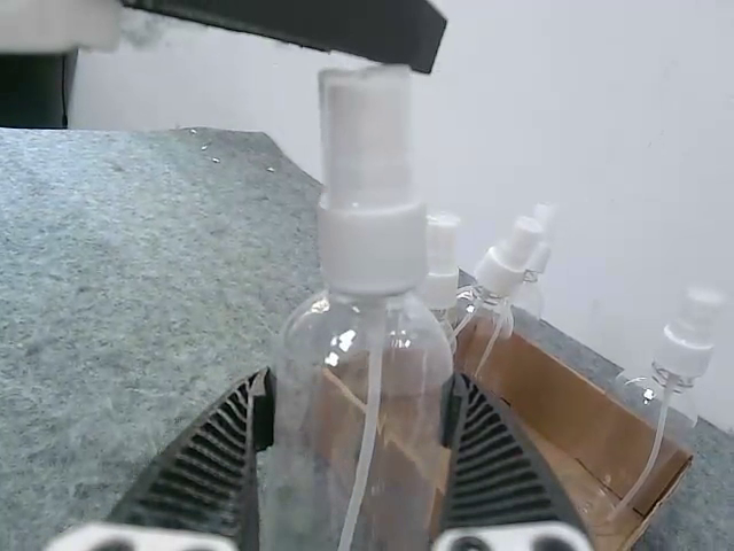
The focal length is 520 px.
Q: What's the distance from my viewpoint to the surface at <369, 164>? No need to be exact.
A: About 9cm from the camera.
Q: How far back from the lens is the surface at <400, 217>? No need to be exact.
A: 10cm from the camera.
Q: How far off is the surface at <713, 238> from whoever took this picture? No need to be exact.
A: Roughly 41cm.
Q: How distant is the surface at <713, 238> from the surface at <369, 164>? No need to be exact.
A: It's about 42cm.
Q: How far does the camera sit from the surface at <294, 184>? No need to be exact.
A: That's 65cm.
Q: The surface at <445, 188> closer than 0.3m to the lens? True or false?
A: False.
